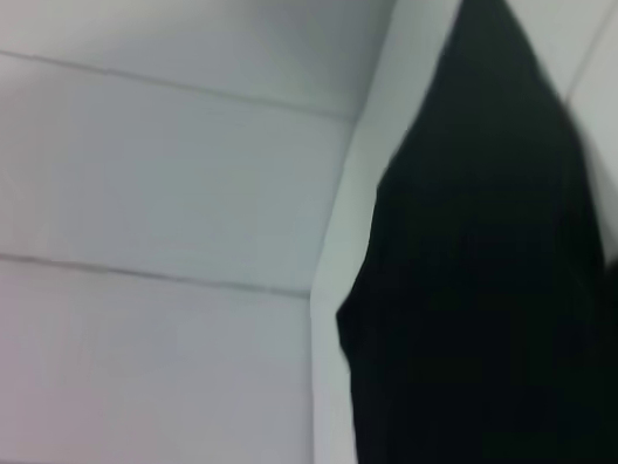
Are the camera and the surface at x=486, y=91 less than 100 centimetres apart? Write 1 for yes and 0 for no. 1
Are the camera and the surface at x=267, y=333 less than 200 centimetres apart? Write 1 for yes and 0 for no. 1
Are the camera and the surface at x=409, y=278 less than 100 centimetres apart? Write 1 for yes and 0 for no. 1
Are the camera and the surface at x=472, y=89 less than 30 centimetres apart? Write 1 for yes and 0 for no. 0
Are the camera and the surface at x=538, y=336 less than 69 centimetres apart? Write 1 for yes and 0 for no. 1
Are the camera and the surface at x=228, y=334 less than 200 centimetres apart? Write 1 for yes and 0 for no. 1
